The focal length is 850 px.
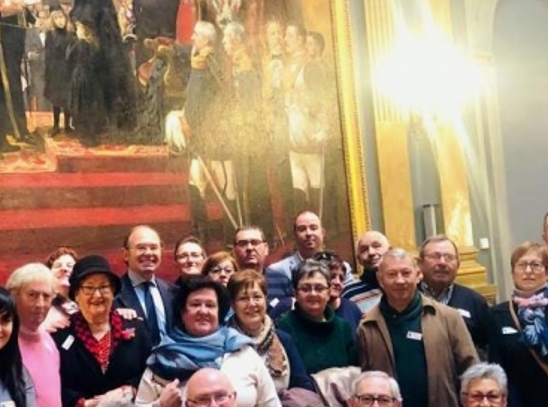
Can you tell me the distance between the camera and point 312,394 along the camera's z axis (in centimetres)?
389

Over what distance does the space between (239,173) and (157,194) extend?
0.76 meters

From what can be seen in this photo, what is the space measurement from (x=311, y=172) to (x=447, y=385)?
3176mm

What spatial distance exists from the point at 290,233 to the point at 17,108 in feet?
7.96

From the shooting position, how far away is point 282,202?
6.82m

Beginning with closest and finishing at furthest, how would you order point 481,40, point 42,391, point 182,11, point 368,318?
point 42,391 → point 368,318 → point 182,11 → point 481,40

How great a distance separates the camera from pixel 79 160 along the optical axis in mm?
5729

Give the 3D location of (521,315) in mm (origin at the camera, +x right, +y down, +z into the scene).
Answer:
(1262, 577, 4475)

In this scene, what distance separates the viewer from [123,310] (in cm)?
389

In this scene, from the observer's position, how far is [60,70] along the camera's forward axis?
5.71m

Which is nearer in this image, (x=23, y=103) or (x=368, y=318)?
(x=368, y=318)

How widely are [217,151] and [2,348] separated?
3.53 m

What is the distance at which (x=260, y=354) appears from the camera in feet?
12.8

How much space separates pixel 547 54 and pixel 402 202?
119 inches

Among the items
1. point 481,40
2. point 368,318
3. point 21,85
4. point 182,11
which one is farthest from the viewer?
point 481,40

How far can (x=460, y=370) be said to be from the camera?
4.18 m

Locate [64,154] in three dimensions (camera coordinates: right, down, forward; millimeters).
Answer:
(-1409, -335, 5655)

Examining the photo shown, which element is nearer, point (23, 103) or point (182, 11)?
point (23, 103)

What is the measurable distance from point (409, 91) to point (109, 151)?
120 inches

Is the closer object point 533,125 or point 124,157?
point 124,157

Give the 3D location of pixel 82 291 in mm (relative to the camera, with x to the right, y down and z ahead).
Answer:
(-850, 392, 3714)

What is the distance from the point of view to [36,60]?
5.58 metres

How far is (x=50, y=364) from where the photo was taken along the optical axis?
3.53 m
